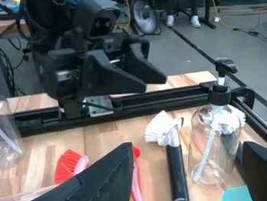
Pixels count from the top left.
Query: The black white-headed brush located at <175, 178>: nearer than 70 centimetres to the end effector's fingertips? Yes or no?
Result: yes
